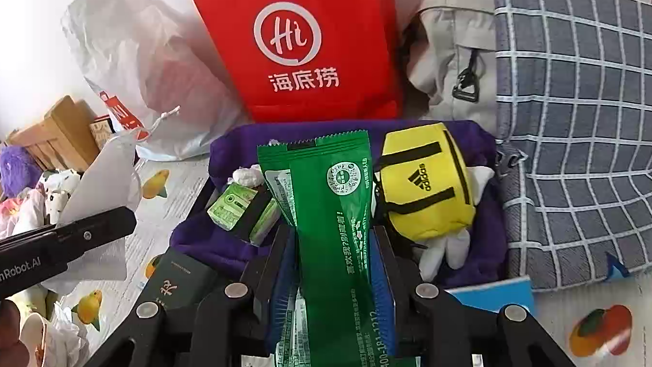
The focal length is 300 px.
Need depth of the yellow pouch from the camera. Answer: 254 millimeters
Width of the yellow pouch greater than 200 millimeters? Answer: nope
From where this photo was taken, how far away is the grey checked cushion? Answer: 212 millimeters
If I'm looking through this camera, how far away is the green snack packet at pixel (x=332, y=358)? Answer: 96 millimeters
